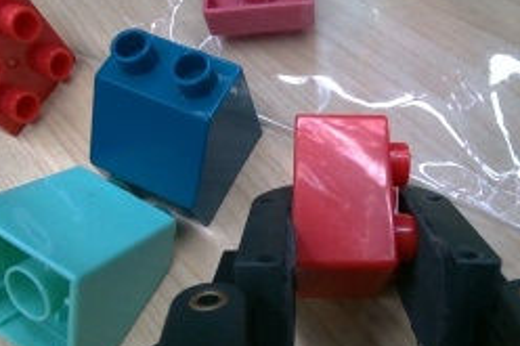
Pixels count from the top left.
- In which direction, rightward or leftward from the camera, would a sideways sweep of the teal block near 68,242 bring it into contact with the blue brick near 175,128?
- Rightward
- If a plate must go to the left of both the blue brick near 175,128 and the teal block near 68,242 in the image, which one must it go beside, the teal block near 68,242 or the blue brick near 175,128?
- The teal block
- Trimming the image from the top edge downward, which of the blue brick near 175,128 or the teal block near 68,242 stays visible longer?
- The teal block
